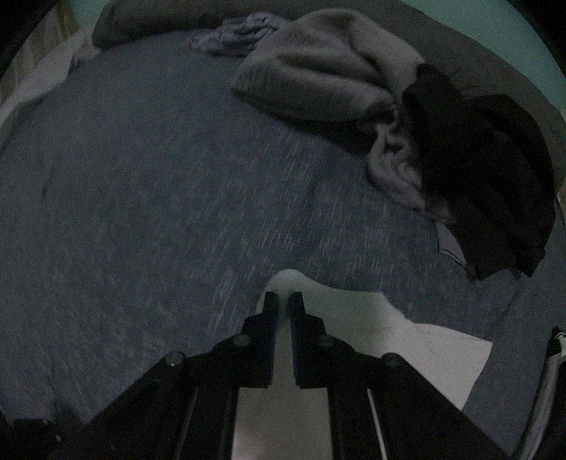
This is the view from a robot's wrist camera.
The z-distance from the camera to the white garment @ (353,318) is 135 millimetres.
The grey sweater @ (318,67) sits 160 millimetres from the camera.
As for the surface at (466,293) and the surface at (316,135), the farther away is the surface at (316,135).
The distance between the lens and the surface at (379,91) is 160 millimetres.
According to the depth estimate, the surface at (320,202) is 200 millimetres from the camera.
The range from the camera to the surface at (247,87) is 234 millimetres.
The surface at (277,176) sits 211 millimetres from the camera.
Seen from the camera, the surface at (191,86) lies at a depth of 282 millimetres.
